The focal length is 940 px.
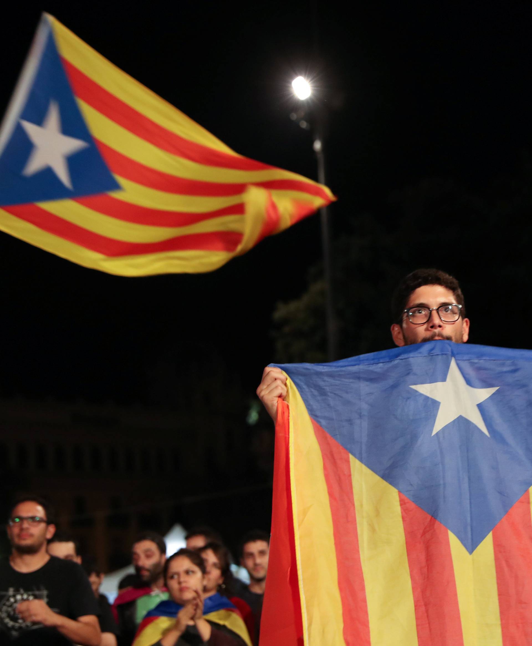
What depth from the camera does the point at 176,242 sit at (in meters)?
6.41

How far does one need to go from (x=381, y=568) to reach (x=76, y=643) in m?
2.46

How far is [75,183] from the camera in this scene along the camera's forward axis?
6.21 meters

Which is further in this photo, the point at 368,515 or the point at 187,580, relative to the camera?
the point at 187,580

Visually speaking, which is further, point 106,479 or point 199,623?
point 106,479

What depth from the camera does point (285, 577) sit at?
10.8 feet

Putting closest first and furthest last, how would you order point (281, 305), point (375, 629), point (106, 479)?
point (375, 629) < point (281, 305) < point (106, 479)

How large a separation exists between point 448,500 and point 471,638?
0.48m

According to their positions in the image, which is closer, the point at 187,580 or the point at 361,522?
the point at 361,522

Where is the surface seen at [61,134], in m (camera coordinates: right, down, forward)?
(-1.36, -1.25, 6.23)

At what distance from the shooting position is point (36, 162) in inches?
236

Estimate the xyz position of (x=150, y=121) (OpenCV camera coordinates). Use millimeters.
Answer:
(-806, -1401, 6508)

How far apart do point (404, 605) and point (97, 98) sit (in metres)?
4.33

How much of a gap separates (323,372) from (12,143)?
10.3 feet

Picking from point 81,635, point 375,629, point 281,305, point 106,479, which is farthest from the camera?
point 106,479

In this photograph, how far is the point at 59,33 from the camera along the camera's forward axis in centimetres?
623

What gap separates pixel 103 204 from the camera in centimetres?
626

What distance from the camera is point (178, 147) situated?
6.58 metres

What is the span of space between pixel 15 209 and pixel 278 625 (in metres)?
3.44

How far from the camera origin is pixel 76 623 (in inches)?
198

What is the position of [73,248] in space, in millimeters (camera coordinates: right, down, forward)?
(-1225, -474, 5945)

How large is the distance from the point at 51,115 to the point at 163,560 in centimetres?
358

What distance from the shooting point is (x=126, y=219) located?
6340 millimetres
